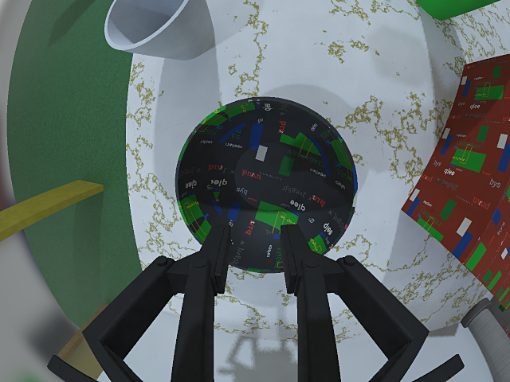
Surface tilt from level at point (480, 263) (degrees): 0
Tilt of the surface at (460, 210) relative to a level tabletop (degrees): 90
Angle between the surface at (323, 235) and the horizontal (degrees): 78
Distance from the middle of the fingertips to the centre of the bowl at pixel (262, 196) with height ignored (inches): 0.4
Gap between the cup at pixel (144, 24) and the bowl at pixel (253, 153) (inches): 2.3
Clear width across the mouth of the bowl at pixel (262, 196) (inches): 4.3
